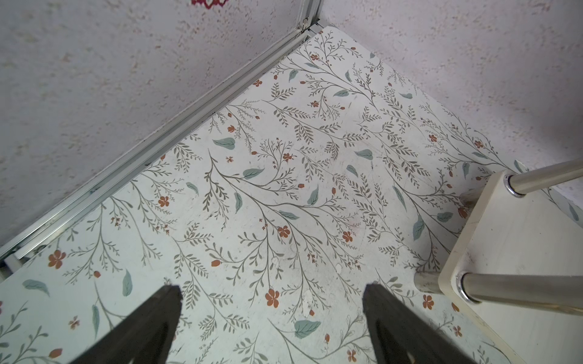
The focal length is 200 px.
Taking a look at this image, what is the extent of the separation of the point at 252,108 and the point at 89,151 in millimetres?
234

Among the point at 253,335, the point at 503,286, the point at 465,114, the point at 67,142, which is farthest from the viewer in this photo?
the point at 465,114

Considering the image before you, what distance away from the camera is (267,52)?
0.438m

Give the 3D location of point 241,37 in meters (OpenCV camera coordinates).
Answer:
(-0.065, -0.241, 0.368)

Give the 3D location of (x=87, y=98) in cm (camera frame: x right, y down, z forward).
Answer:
(-22.2, -9.0, 23.9)

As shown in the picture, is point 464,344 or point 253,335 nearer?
point 253,335

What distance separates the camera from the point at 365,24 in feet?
1.363

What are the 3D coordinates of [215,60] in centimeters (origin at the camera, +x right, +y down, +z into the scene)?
(-10.7, -19.6, 35.5)

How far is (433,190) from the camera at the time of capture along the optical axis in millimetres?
325

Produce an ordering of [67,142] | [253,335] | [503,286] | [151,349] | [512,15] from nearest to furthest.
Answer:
[151,349], [503,286], [253,335], [67,142], [512,15]

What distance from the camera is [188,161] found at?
29.0 centimetres

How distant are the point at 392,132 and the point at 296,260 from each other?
0.265 meters

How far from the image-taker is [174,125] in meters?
0.354

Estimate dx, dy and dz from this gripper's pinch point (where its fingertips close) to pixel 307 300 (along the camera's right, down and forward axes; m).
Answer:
(0.037, 0.087, 0.152)

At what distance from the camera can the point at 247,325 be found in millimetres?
231

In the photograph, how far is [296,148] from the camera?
0.319 meters

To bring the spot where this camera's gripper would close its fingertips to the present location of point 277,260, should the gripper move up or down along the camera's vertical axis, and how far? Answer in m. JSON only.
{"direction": "down", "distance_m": 0.045}

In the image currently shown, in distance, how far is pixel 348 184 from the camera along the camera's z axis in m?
0.310

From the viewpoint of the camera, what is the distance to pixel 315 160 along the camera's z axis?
31.7 centimetres

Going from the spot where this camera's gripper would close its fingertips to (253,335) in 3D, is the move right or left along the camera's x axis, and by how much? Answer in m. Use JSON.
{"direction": "left", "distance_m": 0.027}

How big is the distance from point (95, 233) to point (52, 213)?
0.099 m

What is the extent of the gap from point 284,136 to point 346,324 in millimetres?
252

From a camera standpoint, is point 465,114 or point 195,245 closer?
point 195,245

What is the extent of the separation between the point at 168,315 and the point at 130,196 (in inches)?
9.20

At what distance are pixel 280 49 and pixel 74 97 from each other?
0.356 metres

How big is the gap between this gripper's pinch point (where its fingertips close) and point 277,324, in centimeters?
17.5

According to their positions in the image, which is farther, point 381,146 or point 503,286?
point 381,146
